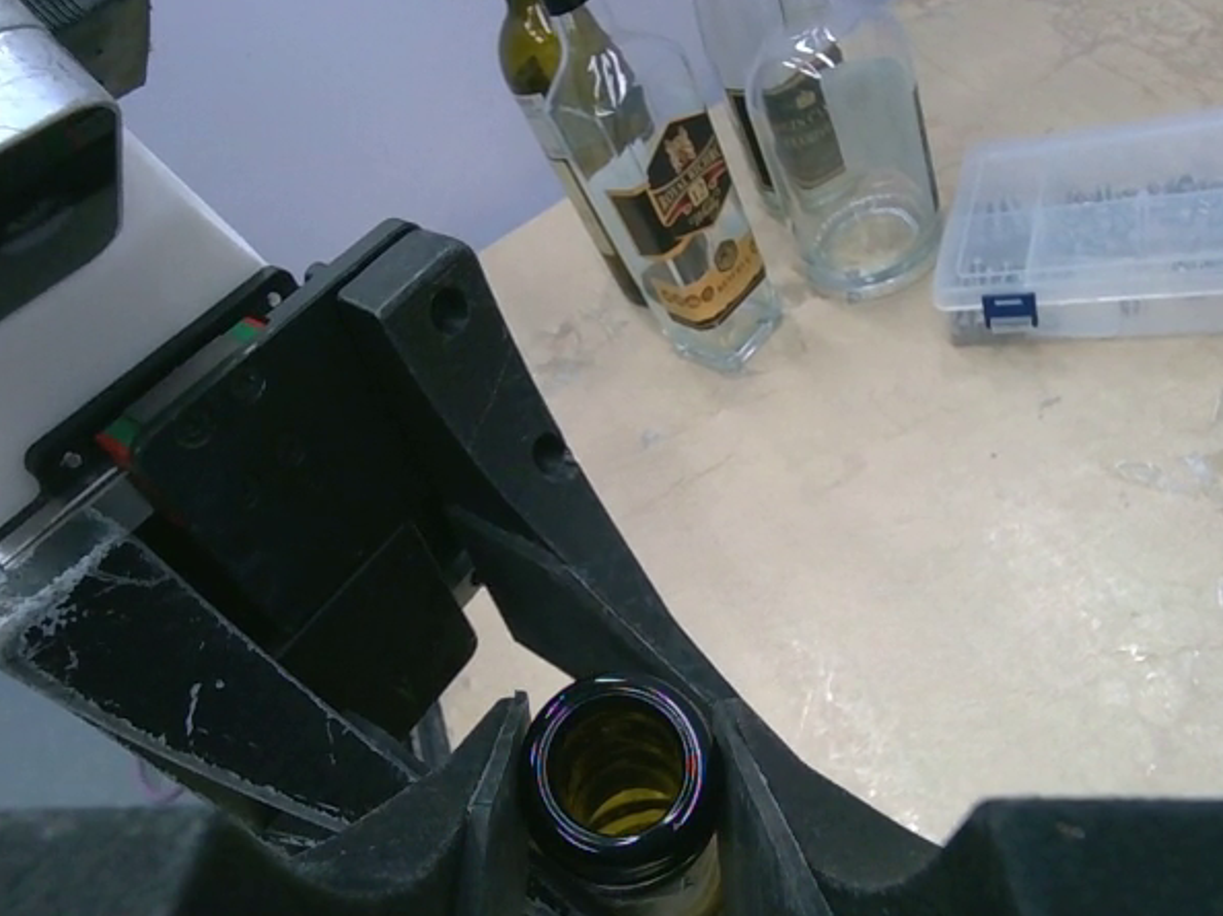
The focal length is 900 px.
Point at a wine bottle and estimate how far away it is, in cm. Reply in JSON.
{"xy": [633, 122], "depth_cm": 46.0}
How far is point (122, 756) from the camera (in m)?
0.58
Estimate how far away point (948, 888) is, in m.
0.04
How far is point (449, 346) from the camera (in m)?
0.14
